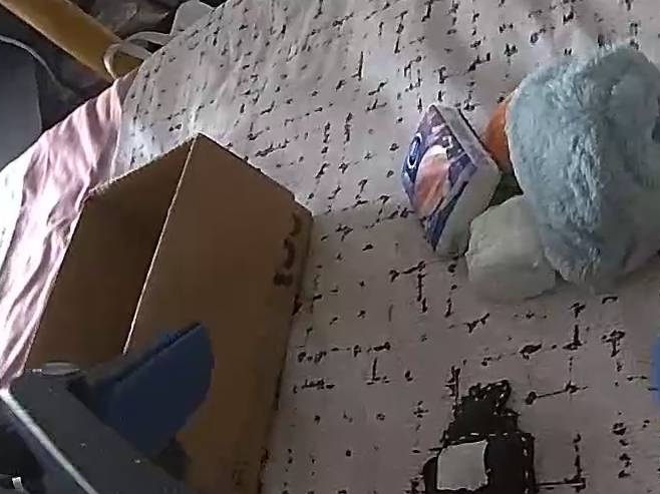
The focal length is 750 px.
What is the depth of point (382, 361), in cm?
36.5
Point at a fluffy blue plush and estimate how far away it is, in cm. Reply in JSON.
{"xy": [601, 160], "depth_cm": 26.9}
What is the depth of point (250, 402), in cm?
37.4
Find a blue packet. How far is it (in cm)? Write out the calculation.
Position in the image: (439, 180)
Endpoints: (421, 228), (472, 127)
Span in pixels = √((472 - 421)² + (228 - 127)²) = 113 px
Actual span ≈ 5.7 cm
Distance = focal length × actual span / span in pixels = 750 × 5.7 / 113 = 37.8 cm
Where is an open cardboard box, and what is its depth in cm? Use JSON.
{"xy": [207, 245], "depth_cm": 38.7}
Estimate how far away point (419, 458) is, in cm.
31.9
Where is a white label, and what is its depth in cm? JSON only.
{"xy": [479, 473], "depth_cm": 27.6}
